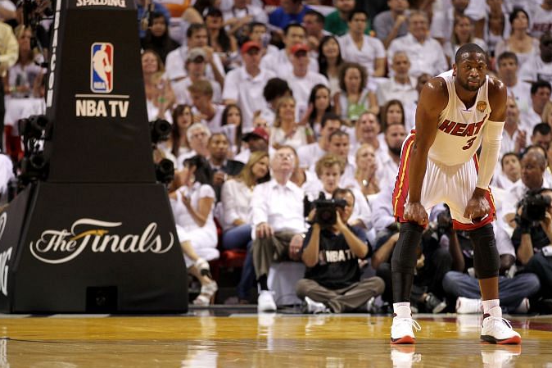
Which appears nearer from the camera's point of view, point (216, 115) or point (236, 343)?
point (236, 343)

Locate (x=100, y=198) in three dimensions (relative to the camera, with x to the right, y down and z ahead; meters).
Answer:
(-1.36, 0.11, 15.71)

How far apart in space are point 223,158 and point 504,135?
3.96 metres

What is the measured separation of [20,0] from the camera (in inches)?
690

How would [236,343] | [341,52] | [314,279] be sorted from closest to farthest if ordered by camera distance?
[236,343] < [314,279] < [341,52]

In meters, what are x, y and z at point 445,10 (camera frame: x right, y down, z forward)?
(2.37, -2.42, 28.14)

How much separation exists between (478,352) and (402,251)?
1600 mm

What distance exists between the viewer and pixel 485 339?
11.1 metres

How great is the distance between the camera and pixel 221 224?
20.7 meters

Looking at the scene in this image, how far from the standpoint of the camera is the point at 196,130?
21.4 meters

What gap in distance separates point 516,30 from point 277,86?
4.82 metres

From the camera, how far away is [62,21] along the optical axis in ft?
52.4

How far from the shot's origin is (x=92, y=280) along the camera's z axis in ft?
50.9

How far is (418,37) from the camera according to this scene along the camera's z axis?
26.6 m

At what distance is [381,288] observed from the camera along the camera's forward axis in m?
17.7

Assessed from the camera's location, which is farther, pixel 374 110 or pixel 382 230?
pixel 374 110

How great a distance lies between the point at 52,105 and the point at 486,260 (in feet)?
18.1

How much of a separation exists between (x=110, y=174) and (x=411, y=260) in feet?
16.9

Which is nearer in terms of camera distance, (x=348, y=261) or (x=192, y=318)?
(x=192, y=318)

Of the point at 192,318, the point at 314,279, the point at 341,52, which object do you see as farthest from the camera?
the point at 341,52

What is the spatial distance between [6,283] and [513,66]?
11583 mm

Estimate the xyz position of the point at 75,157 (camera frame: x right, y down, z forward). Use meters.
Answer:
(-1.56, -0.20, 15.72)

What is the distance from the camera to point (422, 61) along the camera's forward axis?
26.4 metres
